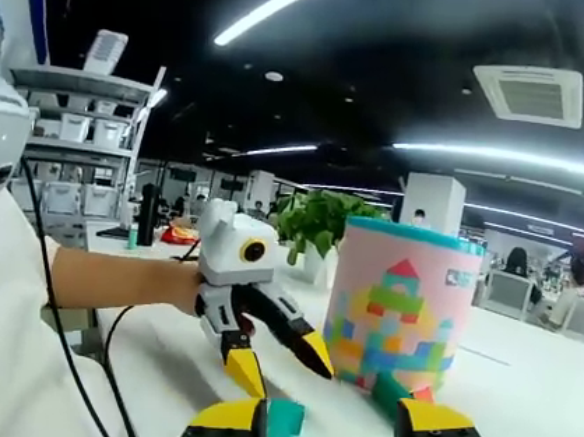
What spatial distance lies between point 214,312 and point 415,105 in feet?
11.762

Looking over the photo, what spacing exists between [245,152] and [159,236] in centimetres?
466.0

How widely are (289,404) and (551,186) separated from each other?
220.84 inches

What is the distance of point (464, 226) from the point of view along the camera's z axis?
5114mm

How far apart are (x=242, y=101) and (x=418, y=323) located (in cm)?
456.6

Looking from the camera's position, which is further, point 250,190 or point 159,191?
point 250,190

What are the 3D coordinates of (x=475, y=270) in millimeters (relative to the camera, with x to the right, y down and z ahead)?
(225, 56, 305)

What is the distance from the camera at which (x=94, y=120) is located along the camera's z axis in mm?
2017

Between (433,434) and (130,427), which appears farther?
(130,427)

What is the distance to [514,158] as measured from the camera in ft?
11.215

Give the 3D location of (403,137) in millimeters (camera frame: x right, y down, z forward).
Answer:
(1671, -1307, 4198)

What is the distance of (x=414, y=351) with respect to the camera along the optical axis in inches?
11.45

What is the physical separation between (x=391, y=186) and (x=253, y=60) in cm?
349.4

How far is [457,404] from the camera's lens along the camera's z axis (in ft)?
0.883

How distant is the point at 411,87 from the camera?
279.7cm

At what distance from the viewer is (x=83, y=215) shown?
1.933m

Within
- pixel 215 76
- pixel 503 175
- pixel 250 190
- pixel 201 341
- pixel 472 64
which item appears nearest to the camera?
pixel 201 341

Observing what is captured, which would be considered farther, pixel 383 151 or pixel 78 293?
pixel 383 151

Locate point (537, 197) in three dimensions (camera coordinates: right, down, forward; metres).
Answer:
(4.634, -0.646, 4.178)

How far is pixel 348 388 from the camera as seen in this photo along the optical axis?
11.80 inches

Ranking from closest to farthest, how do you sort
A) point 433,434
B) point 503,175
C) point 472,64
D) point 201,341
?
1. point 433,434
2. point 201,341
3. point 472,64
4. point 503,175

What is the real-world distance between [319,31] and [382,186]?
3589 mm

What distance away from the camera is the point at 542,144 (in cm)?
252.1
